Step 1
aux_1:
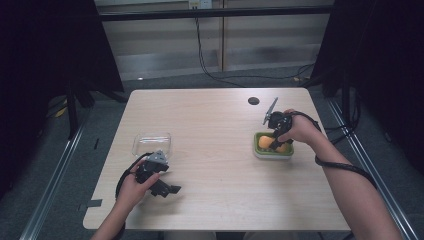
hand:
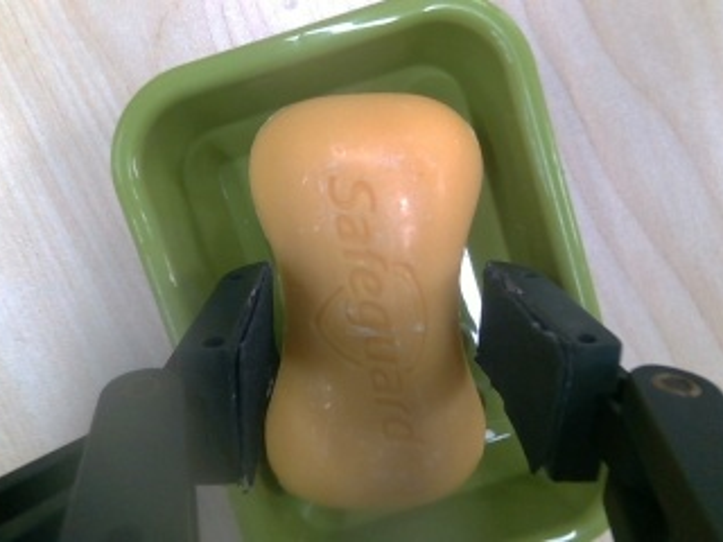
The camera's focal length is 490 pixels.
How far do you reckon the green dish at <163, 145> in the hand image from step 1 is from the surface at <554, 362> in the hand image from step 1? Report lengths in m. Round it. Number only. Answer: 0.09
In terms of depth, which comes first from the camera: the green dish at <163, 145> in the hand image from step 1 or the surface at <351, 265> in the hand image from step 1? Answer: surface at <351, 265> in the hand image from step 1
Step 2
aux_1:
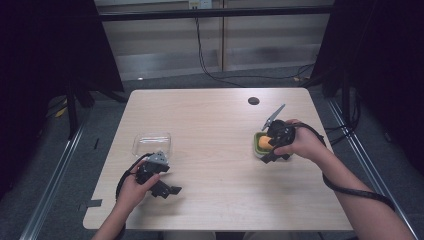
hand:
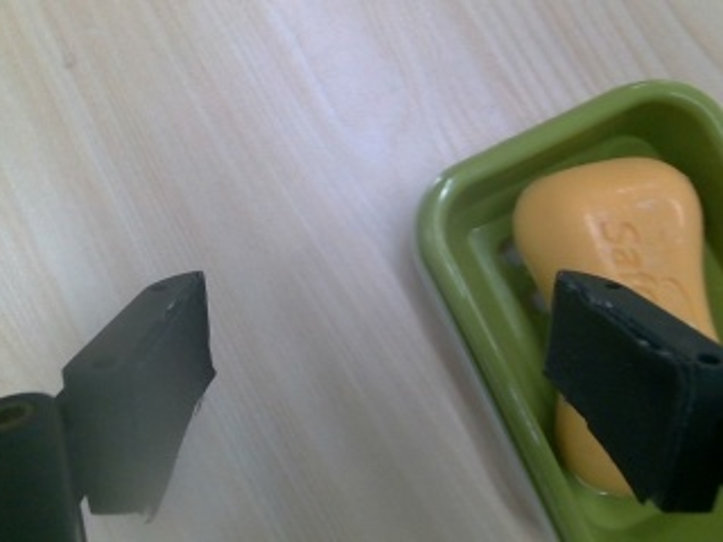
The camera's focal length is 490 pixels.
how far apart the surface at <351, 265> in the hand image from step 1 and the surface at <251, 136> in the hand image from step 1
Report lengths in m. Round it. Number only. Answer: 0.06
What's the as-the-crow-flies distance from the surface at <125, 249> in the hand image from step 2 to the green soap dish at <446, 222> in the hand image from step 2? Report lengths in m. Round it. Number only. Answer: 0.12
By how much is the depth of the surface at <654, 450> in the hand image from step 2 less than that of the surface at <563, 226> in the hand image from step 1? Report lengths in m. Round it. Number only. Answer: 0.03
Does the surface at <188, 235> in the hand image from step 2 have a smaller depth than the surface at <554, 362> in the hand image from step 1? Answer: No
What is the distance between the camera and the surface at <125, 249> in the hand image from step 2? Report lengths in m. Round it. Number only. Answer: 0.18
